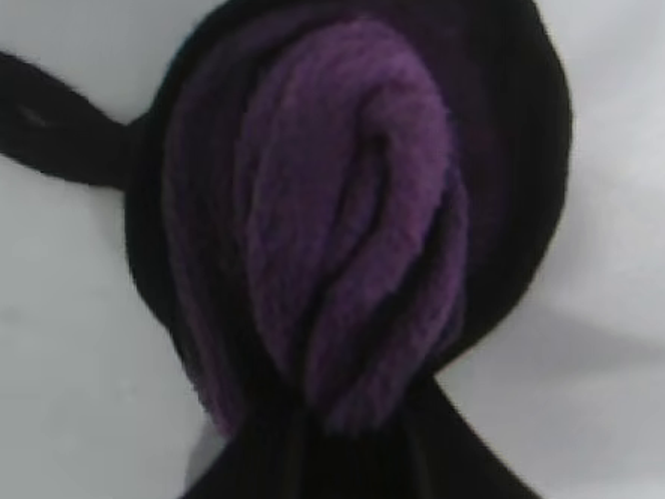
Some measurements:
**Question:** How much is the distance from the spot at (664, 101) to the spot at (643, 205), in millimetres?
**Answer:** 19 mm

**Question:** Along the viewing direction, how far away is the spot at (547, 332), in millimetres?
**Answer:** 148 mm

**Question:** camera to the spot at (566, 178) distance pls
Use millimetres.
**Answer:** 144 mm

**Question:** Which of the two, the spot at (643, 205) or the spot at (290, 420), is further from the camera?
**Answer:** The spot at (643, 205)

